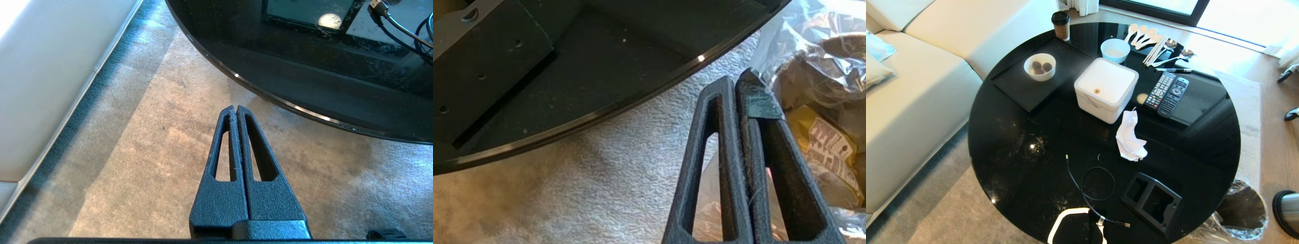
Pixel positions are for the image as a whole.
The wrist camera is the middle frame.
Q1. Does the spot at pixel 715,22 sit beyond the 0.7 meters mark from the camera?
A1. nope

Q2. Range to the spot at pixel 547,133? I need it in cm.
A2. about 30.8 centimeters

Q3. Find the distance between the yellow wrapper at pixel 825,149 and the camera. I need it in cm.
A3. about 56.2 centimeters

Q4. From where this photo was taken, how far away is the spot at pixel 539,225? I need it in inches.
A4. about 28.0 inches

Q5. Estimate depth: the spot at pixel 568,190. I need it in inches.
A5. about 28.5 inches

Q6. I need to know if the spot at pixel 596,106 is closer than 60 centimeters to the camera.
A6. yep

